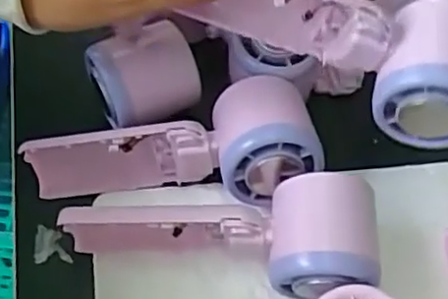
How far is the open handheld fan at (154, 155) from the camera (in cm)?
36.7
